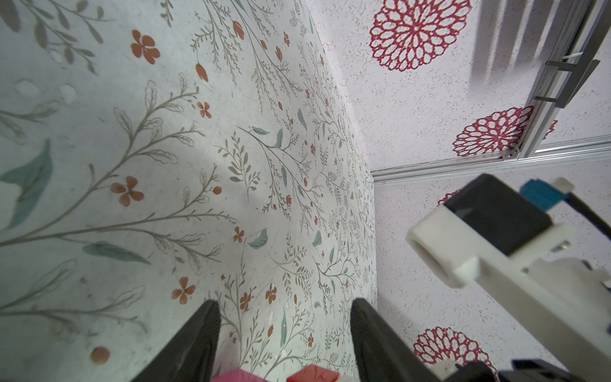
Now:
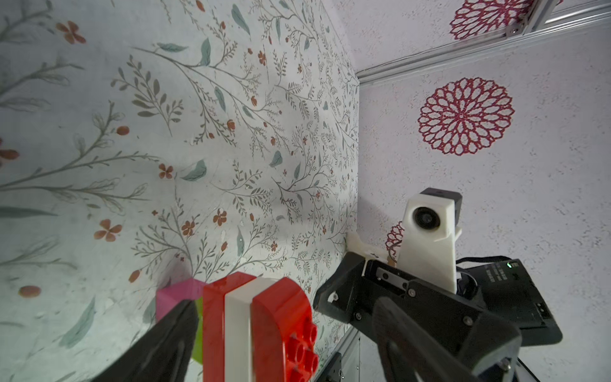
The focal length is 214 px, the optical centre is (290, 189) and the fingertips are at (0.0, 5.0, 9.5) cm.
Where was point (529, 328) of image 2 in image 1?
out of view
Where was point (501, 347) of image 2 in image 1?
out of view
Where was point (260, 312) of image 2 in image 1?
out of view
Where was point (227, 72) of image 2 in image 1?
[290, 156]
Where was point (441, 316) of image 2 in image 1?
out of view
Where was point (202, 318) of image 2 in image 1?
out of view
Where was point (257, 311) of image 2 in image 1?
out of view
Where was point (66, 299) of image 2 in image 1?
[126, 374]
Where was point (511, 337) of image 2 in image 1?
out of view
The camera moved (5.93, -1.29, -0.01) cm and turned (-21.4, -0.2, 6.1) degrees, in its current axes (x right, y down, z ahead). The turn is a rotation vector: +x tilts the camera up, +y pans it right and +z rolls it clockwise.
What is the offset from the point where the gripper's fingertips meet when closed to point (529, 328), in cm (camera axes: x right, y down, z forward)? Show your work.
In image 1: out of view, so can't triangulate
Depth by eye ≈ 18.8 cm
Right of the camera ≈ 21.1 cm
Down from the camera ≈ 11.5 cm
Offset = (right, down, depth) - fingertips = (21.1, 11.5, 18.8) - (0.0, 5.0, 9.5) = (21.1, 6.5, 9.3) cm
Would the fingertips close on that exact spot? no
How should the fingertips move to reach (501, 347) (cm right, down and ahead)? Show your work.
In image 1: out of view, so can't triangulate
Depth by eye ≈ 14.1 cm
Right of the camera ≈ 14.0 cm
Down from the camera ≈ 9.8 cm
Offset = (right, down, depth) - fingertips = (14.0, 9.8, 14.1) - (0.0, 5.0, 9.5) = (14.0, 4.8, 4.6) cm
Would the fingertips close on that exact spot? no
